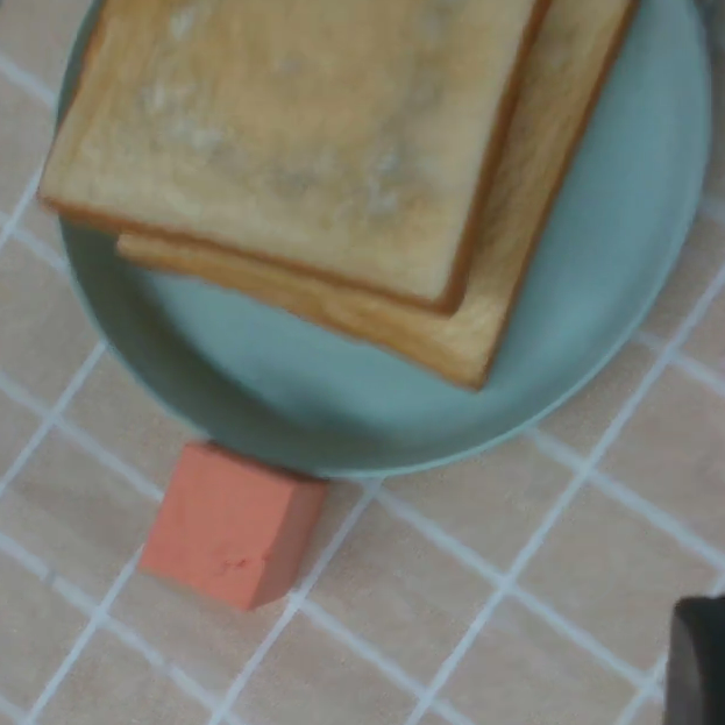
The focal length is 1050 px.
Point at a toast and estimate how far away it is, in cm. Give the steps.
Pixel: (284, 126)
Edges: (90, 48), (497, 148)
Size in pixels = √((497 − 90)² + (148 − 48)²) = 419 px
True size ≈ 11.2 cm
Depth = focal length × true size / size in pixels = 1050 × 11.2 / 419 = 28.1 cm
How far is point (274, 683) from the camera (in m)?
0.31
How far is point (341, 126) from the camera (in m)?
0.27
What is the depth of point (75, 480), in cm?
32.7
